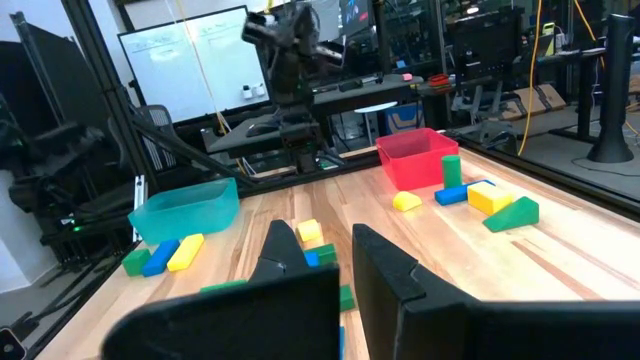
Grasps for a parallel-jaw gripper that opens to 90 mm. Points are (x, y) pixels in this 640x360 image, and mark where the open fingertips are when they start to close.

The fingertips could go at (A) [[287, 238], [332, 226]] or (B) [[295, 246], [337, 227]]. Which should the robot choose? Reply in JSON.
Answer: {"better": "A", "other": "misses"}

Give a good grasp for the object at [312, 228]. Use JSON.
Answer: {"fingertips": [[293, 234], [324, 226]]}

